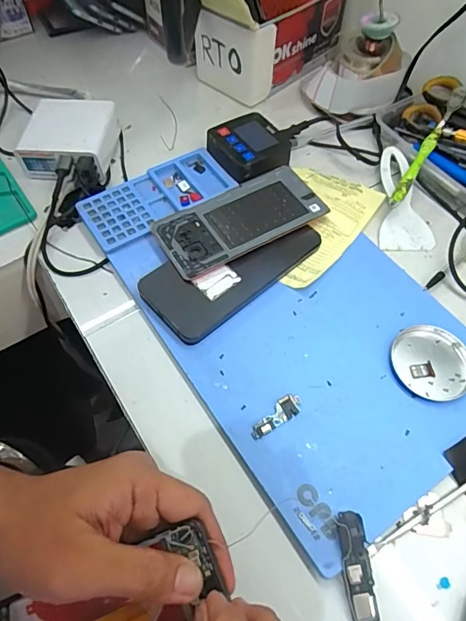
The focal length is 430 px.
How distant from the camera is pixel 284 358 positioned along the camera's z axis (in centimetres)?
35.6

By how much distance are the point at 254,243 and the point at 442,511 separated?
0.256m

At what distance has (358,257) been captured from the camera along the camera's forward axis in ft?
1.360

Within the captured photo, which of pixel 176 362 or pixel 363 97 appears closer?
pixel 176 362

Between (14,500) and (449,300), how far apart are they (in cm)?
37.3

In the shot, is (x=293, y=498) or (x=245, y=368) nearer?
(x=293, y=498)

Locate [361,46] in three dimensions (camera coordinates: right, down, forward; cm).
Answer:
(14.9, -30.6, 49.8)

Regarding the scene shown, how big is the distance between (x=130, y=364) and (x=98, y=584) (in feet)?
0.580

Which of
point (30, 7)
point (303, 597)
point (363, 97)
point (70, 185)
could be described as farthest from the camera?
point (30, 7)

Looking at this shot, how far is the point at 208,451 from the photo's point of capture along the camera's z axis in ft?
1.059

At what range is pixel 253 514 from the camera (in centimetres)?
29.9

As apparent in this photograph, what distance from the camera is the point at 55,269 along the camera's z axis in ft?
1.328

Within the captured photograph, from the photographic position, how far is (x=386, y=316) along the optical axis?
37.9cm

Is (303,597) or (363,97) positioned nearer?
(303,597)

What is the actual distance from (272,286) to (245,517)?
186 millimetres

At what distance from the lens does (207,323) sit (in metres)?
0.358

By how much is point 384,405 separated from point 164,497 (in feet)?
0.600

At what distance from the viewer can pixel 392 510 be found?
295mm

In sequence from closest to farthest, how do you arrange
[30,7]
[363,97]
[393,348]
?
[393,348] → [363,97] → [30,7]

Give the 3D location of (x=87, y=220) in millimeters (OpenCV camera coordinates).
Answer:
(-141, -87, 419)

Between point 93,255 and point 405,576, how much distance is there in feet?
1.179

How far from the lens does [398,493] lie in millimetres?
301

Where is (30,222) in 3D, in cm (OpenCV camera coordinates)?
(-20.3, -8.8, 43.6)
